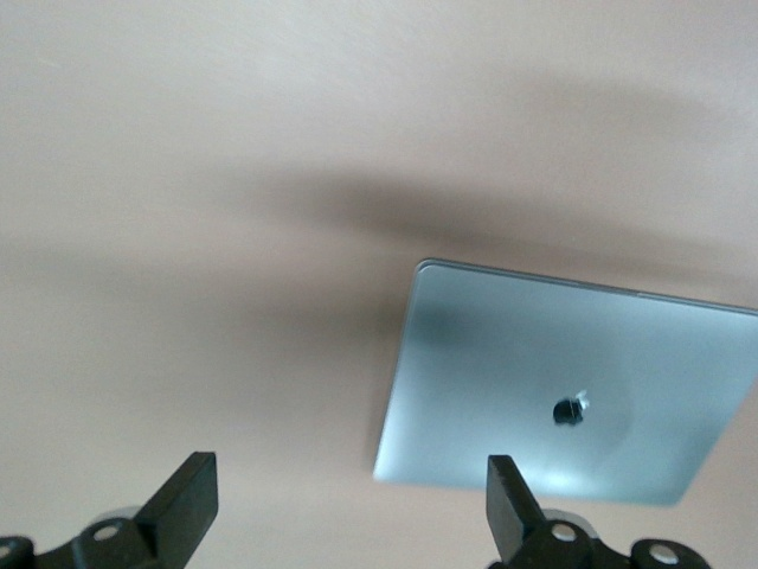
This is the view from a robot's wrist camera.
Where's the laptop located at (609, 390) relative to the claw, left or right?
right
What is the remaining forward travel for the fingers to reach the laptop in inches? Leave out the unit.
8.4
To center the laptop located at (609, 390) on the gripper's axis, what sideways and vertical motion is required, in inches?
right: 7.8, then down: 1.6
